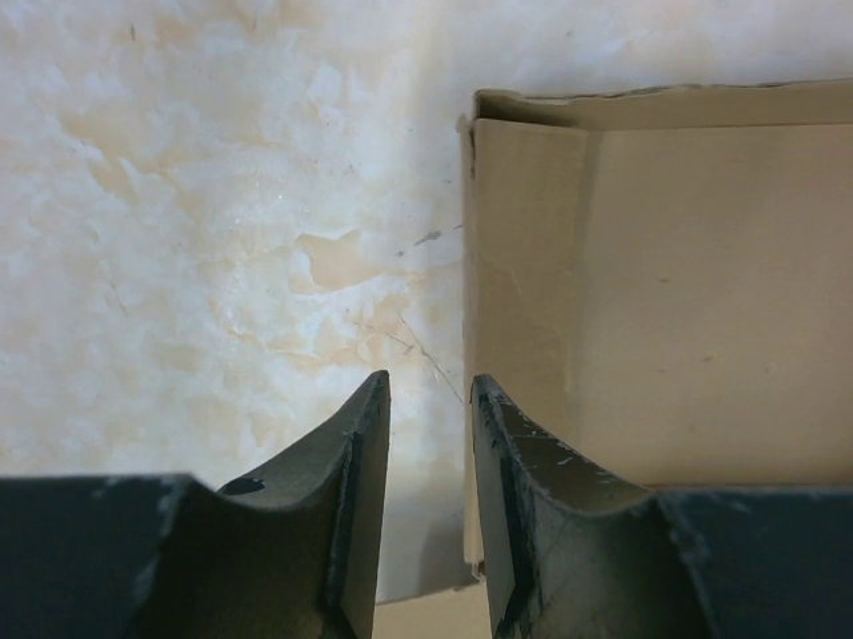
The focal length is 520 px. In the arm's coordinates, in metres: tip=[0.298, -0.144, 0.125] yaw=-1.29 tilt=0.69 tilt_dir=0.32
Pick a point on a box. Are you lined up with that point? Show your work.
Box: pixel (659, 233)
Spot straight below the gripper: (448, 320)
Offset right in the image ≈ 0.098 m
Offset up in the image ≈ 0.040 m
Image right, in the arm's axes = (cos(yaw), sin(yaw)) = (cos(-1.29), sin(-1.29)) = (0.277, -0.961)
Image up, in the arm's axes = (-sin(yaw), cos(yaw)) = (0.961, 0.277)
Move = offset right · image right + offset up · image up = 0.098 · (0.277, -0.961) + 0.040 · (0.961, 0.277) = (0.066, -0.083) m
New position = tip + move = (0.298, -0.144) + (0.066, -0.083) = (0.364, -0.227) m
Length of the move = √(0.066² + (-0.083)²) = 0.106 m
Lined up (within 0.02 m)? 0.106 ≥ 0.02, so no
